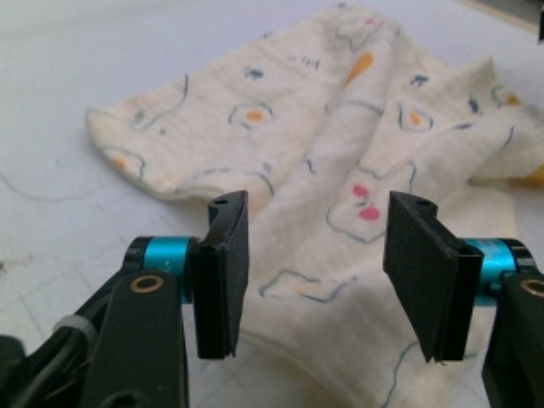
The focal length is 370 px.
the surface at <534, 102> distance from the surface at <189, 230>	286 mm
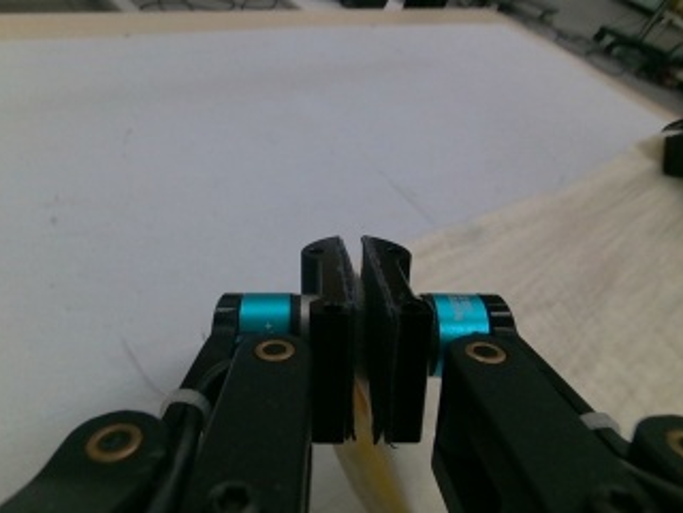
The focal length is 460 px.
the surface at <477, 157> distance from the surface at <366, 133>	70 mm
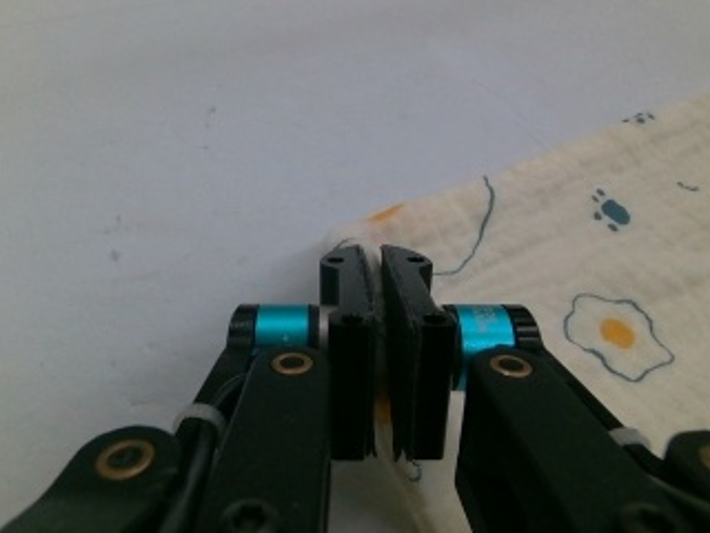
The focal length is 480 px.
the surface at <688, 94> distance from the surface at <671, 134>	40 mm
